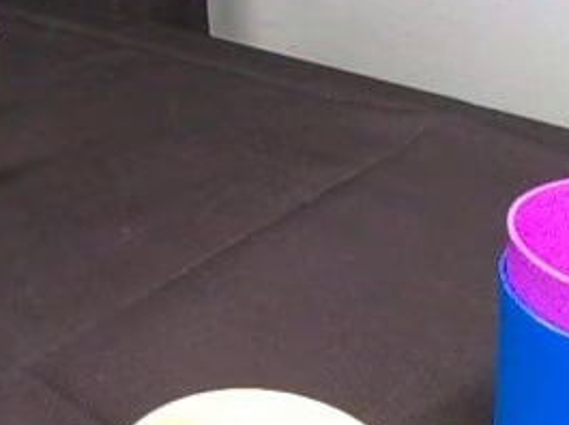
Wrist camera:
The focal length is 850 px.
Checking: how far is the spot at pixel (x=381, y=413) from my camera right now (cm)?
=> 28.8 centimeters
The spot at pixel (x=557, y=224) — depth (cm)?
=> 23.1 centimeters
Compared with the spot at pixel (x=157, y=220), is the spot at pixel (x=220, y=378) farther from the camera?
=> no
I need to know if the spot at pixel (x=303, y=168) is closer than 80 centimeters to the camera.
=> yes
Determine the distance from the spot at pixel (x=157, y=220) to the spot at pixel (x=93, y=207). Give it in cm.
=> 3.7 centimeters
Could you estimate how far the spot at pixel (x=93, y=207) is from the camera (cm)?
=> 42.1 centimeters
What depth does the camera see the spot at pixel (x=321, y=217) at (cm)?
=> 41.2 centimeters
